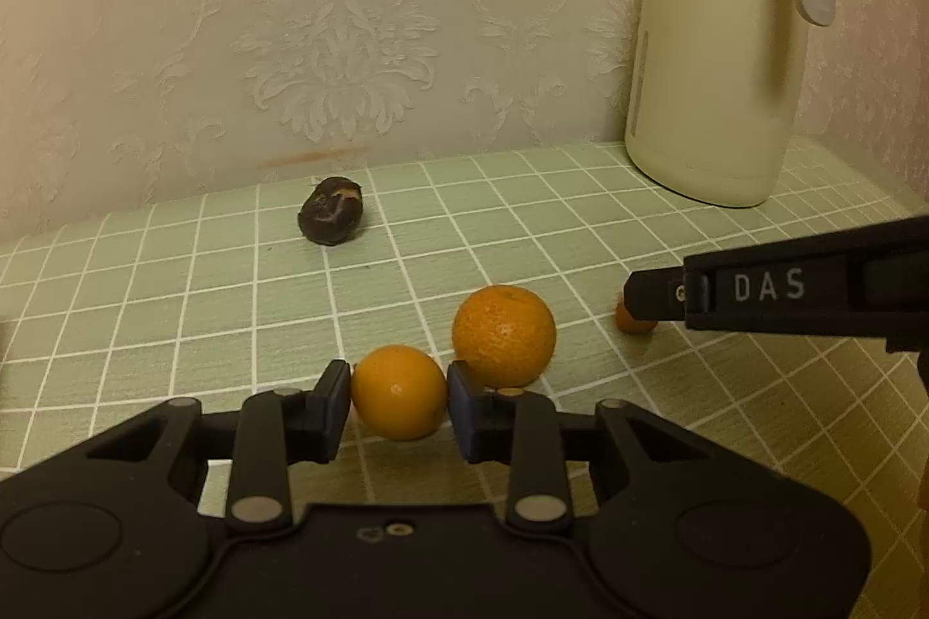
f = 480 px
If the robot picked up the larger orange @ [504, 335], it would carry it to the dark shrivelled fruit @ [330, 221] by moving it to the left in the frame.
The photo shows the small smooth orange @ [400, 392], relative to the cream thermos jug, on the left.
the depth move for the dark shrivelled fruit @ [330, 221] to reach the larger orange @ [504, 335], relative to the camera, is closer
